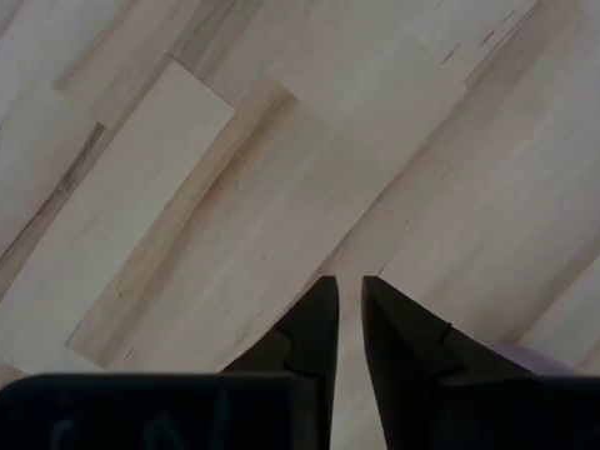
Estimate the camera's range to the surface at (316,240). A rough figure will do. 241mm
Estimate the real-world distance between the surface at (430,159) and the surface at (316,240). A rough figure will do. 82mm
How far does the camera sit from the surface at (140,101)? A rough figure will do. 219mm
Can you see whether the surface at (536,313) or the surface at (218,50) is farther from the camera? the surface at (536,313)
Need depth of the surface at (254,254) from the camera. A rough figure will do. 241mm
